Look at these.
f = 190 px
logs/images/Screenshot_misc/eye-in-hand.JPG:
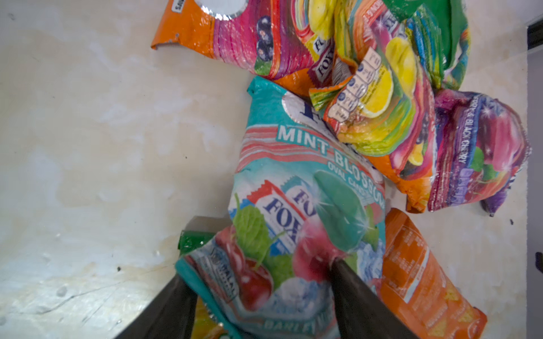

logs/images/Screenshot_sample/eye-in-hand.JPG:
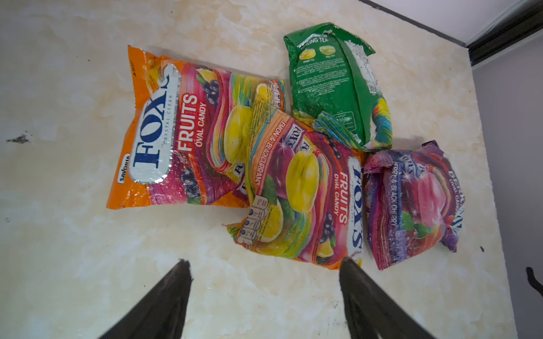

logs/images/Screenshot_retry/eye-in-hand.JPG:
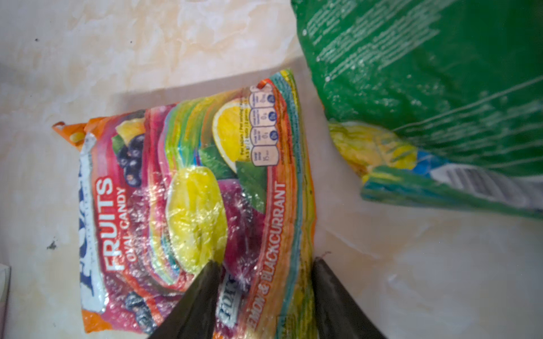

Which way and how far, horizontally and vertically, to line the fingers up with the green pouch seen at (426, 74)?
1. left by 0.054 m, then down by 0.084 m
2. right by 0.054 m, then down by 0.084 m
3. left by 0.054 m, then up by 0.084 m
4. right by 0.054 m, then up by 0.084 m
4
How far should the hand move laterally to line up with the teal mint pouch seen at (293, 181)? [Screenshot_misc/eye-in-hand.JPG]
Right by 0.014 m.
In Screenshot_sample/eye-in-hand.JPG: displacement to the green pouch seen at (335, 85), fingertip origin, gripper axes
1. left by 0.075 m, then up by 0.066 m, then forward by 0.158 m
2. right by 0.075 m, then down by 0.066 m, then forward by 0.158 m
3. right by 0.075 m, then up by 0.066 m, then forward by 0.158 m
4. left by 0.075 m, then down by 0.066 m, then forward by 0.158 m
3
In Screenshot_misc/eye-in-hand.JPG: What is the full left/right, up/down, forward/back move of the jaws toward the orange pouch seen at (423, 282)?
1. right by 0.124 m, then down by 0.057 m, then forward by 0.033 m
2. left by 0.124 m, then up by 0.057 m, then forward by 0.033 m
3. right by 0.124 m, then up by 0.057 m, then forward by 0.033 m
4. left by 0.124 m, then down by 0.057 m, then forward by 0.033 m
1
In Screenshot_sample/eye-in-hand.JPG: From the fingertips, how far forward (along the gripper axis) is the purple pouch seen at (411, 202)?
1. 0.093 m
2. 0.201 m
1
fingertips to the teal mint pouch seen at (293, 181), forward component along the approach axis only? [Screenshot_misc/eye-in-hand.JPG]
0.019 m.
